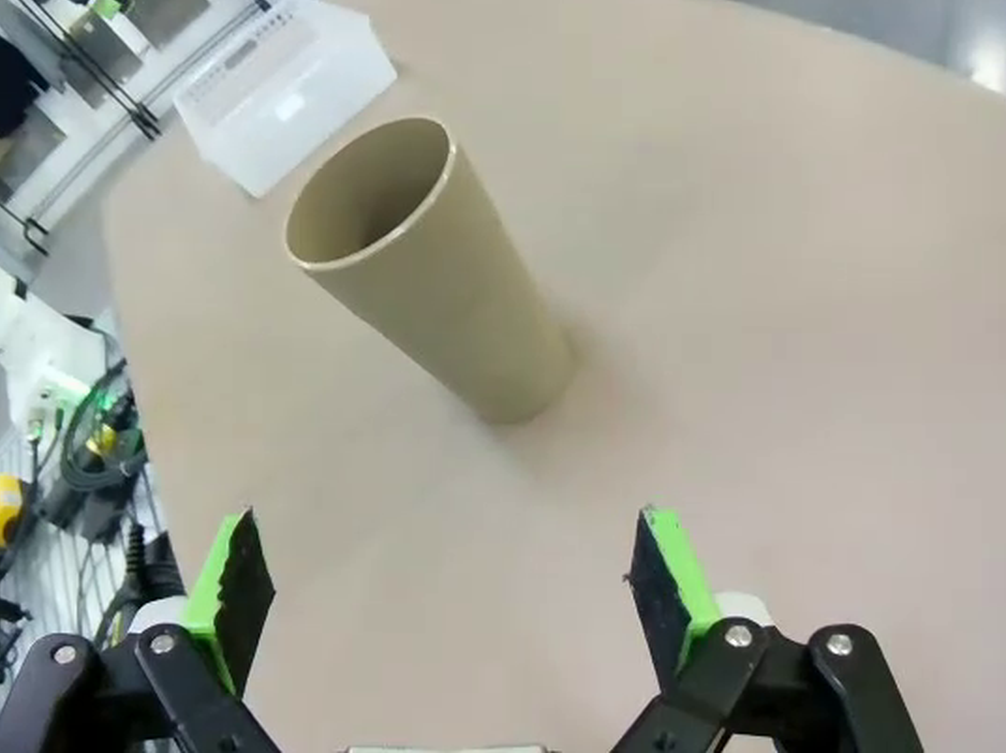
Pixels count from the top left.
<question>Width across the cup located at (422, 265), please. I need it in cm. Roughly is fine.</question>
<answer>7 cm wide.</answer>
